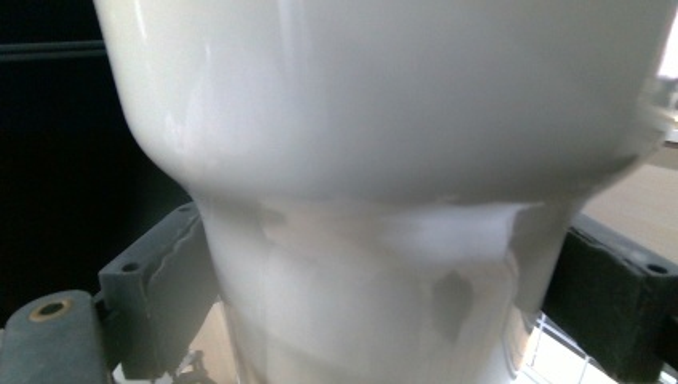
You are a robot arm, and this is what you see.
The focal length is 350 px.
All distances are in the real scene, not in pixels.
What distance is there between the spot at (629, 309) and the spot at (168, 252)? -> About 9 cm.
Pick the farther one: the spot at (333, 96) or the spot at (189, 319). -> The spot at (189, 319).
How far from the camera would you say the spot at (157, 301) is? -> About 7 cm.
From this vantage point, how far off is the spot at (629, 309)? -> About 6 cm.
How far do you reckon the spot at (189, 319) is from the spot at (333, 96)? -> About 6 cm.
